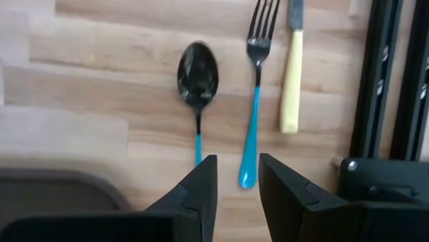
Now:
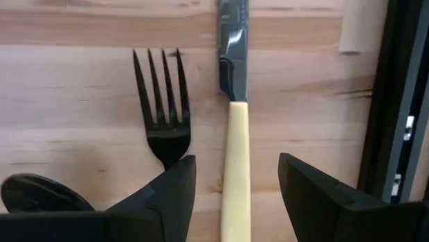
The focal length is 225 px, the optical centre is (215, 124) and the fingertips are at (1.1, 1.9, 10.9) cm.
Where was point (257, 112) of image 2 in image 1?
[305, 41]
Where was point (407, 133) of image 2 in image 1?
[384, 57]
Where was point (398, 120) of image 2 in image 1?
[379, 50]
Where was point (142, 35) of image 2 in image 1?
out of view
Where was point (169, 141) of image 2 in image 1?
[259, 49]
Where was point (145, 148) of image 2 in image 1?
[245, 53]
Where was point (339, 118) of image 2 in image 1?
[347, 52]
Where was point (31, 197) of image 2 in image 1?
[203, 61]
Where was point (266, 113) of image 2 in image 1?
[310, 43]
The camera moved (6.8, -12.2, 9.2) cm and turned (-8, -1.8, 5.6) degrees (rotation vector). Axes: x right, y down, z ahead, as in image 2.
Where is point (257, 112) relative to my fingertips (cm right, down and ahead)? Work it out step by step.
In image 1: (305, 41)
Lens distortion: small
Without the rotation = (305, 41) rotated by (8, 1.8, -5.6) degrees = (309, -8)
Shift in y = -8 - 112 = -120 px
Pixels from centre = -8 - 124 = -132 px
Depth = (focal length * move down - pixels from centre * move ahead) / shift = (225 * (-12.2) - (-132) * 9.2) / (-120) = (-2745 - (-1214.4)) / (-120) = -1530.6 / (-120) = 12.8 cm
Right of the camera = (x - centre x) * depth / focal length = (257 - 215) * 12.8 / 225 = 2.4 cm
Down from the camera = (y - centre y) * depth / focal length = (112 - 124) * 12.8 / 225 = -0.7 cm
Offset = (right, down, depth) - fingertips = (2.4, -0.7, 12.8) - (1.1, 1.9, 10.9) = (1.3, -2.6, 1.9) cm
Would the fingertips close on that exact spot? no
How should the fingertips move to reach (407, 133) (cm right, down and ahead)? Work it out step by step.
In image 1: (384, 57)
Lens distortion: small
Without the rotation = (384, 57) rotated by (8, 1.8, -5.6) degrees = (396, 0)
Shift in y = 0 - 133 = -133 px
Pixels from centre = 0 - 124 = -124 px
Depth = (focal length * move down - pixels from centre * move ahead) / shift = (225 * (-12.2) - (-124) * 9.2) / (-133) = (-2745 - (-1140.8)) / (-133) = -1604.2 / (-133) = 12.1 cm
Right of the camera ≈ 10.5 cm
Down from the camera ≈ 0.5 cm
Offset = (right, down, depth) - fingertips = (10.5, 0.5, 12.1) - (1.1, 1.9, 10.9) = (9.4, -1.4, 1.2) cm
Would the fingertips close on that exact spot? no
